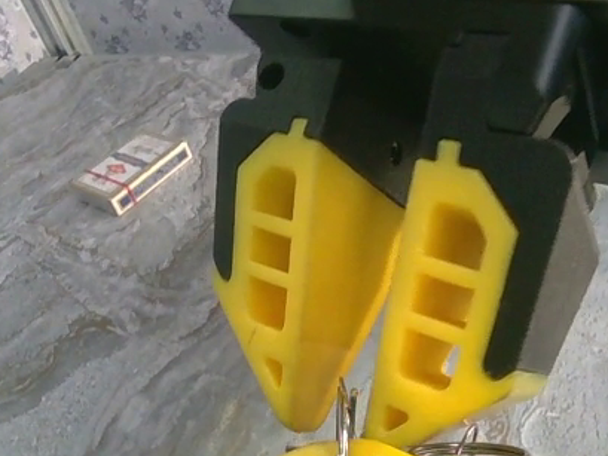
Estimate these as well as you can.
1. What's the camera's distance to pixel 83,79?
Close to 28.0 in.
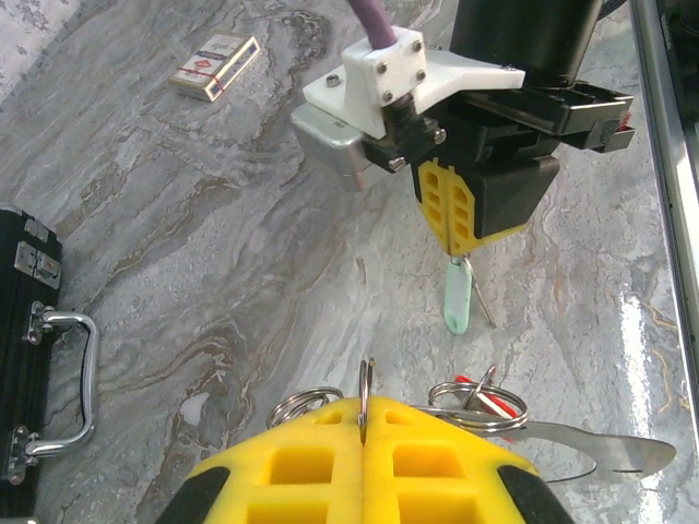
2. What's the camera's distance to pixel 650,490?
Close to 8.4 in.
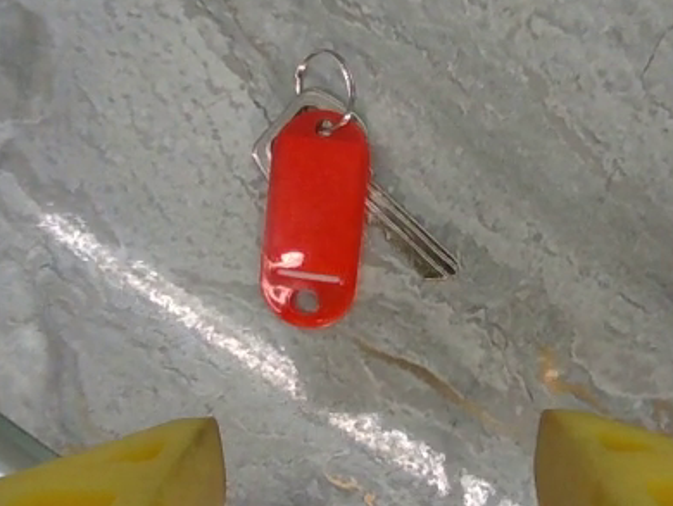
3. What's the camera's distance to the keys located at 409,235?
Close to 5.9 in.
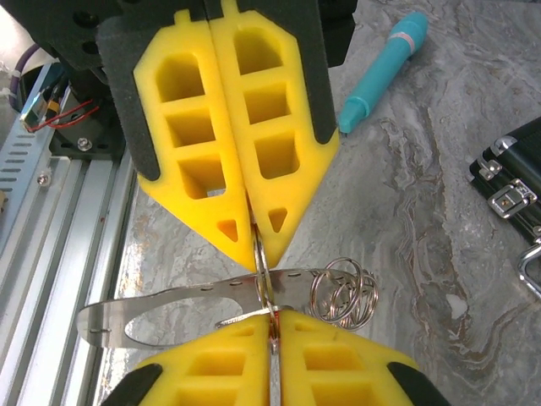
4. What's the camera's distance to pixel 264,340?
Close to 2.9 in.
